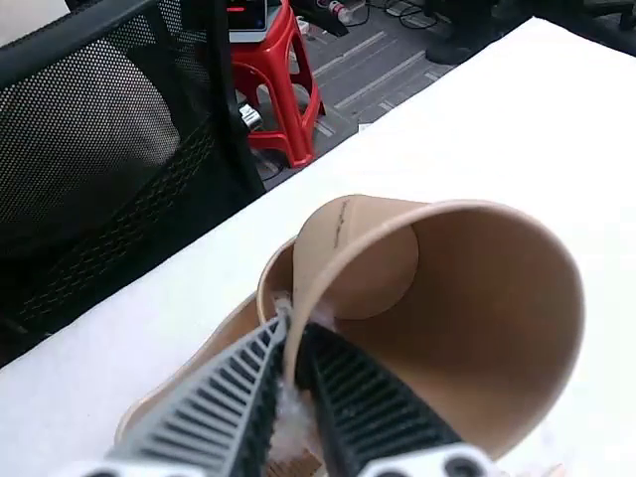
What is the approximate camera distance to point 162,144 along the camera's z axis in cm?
61.3

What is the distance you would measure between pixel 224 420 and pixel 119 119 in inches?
20.99

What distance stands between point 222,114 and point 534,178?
43.1cm

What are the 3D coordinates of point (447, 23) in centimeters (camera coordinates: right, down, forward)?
(48.2, -80.0, 167.6)

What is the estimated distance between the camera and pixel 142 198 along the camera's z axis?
0.630 meters

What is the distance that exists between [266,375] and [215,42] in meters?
0.523

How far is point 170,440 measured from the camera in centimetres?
8.2

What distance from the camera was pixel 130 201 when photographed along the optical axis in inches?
24.45

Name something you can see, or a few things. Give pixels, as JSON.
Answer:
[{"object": "cup", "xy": [478, 327]}]

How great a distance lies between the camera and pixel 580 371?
320mm

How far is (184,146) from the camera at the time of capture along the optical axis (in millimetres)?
640

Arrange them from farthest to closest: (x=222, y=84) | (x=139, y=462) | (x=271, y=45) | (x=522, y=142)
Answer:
(x=271, y=45) → (x=222, y=84) → (x=522, y=142) → (x=139, y=462)

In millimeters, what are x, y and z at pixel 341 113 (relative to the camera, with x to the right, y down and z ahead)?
(76, -410, 1475)

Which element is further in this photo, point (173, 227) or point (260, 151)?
point (260, 151)

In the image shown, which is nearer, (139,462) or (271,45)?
(139,462)

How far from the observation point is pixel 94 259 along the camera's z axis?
2.053ft

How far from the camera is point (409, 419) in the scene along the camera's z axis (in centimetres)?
8.8

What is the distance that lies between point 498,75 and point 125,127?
444 millimetres
